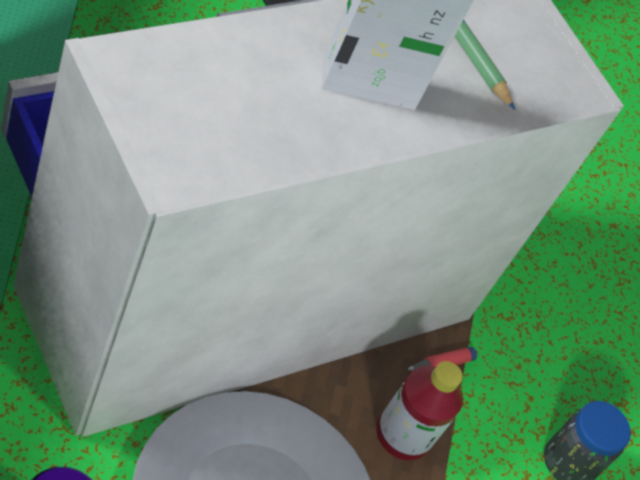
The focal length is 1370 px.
<question>What's the depth to the bottle @ (421, 411)? [feet] Just the number.</question>
<answer>5</answer>
<question>Give me the depth of the jar @ (587, 442). [feet] Just the number.</question>
<answer>5</answer>
<question>Which one is less deep in the scene, the spot at pixel (343, 254) or the spot at pixel (566, 14)?</question>
<answer>spot at pixel (343, 254)</answer>
<question>Taking 8 feet as the threshold, is the spot at pixel (33, 253) beyond it from the camera?</question>
<answer>no</answer>
<question>Judging from the image, how far is the bottle @ (421, 411) from the spot at pixel (566, 14)? [feet] Just the number.</question>
<answer>3</answer>
<question>How far apart, point to point, are the spot at pixel (33, 253) and the spot at pixel (343, 254)? [feet] Just the number.</question>
<answer>1</answer>
<question>I want to know how far the spot at pixel (193, 387) is from the camera. [feet] Just the number.</question>
<answer>5</answer>
